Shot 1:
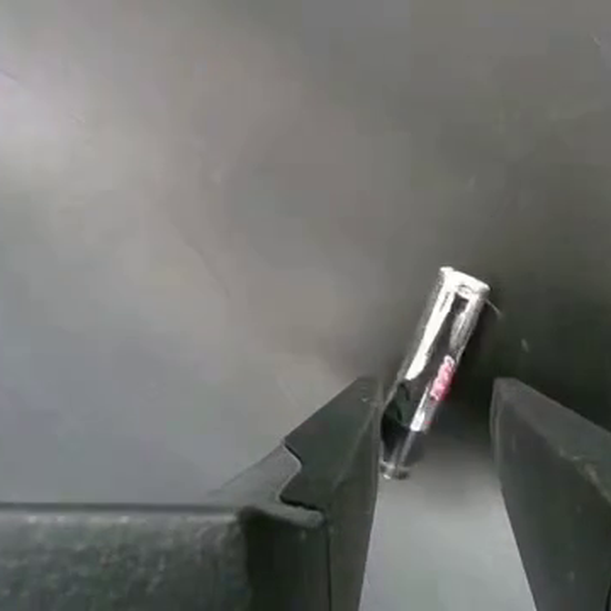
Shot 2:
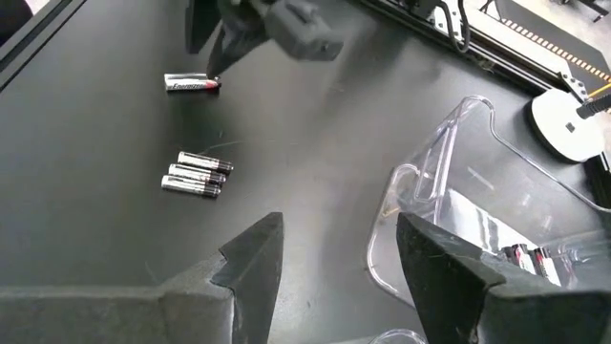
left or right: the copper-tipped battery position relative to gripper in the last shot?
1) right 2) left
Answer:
2)
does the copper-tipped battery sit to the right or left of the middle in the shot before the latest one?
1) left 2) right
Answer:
2)
